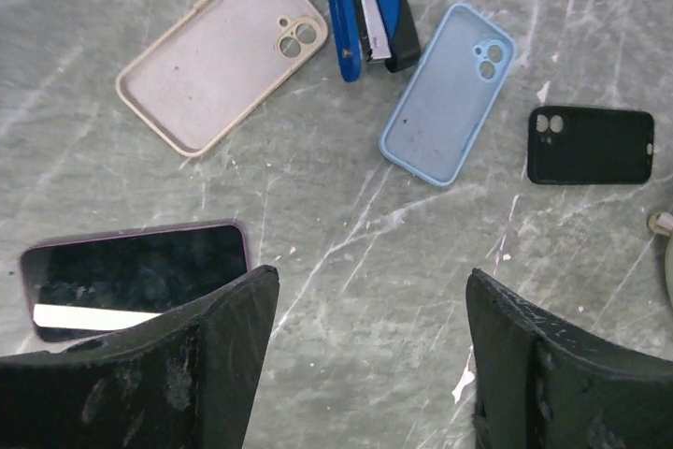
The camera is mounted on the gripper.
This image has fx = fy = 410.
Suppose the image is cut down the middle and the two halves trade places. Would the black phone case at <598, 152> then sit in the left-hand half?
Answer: Yes
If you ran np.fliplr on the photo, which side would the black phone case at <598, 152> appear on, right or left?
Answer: Left
